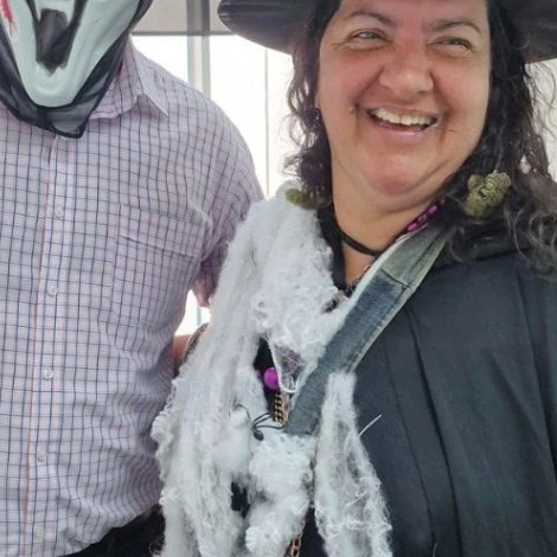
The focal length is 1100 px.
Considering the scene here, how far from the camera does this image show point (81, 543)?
45.9 inches

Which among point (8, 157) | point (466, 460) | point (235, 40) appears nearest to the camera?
point (466, 460)

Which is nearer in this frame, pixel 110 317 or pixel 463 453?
pixel 463 453

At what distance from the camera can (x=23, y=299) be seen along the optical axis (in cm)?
115

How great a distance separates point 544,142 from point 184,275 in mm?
429

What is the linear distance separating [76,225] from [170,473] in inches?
11.2

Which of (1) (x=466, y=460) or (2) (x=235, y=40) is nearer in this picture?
(1) (x=466, y=460)

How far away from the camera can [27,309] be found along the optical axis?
1.15 meters

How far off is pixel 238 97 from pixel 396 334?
3.96 meters

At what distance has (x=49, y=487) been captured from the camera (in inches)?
44.8

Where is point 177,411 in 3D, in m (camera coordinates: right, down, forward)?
(-0.11, 0.14, 1.16)

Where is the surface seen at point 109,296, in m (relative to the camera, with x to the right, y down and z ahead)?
(-0.19, 0.02, 1.19)

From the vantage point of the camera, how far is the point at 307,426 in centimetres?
101

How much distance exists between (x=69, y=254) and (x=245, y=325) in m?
0.21

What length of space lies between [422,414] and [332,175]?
319mm

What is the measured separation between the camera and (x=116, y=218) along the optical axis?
47.3 inches

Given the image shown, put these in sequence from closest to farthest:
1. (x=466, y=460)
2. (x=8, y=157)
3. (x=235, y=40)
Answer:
(x=466, y=460)
(x=8, y=157)
(x=235, y=40)

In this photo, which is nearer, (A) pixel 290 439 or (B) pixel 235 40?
(A) pixel 290 439

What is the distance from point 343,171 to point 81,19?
13.3 inches

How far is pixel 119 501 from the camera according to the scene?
1201mm

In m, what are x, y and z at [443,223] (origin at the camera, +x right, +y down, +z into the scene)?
(0.15, -0.05, 1.05)

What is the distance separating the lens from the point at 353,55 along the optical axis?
1071 mm

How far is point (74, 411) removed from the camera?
1.15 metres
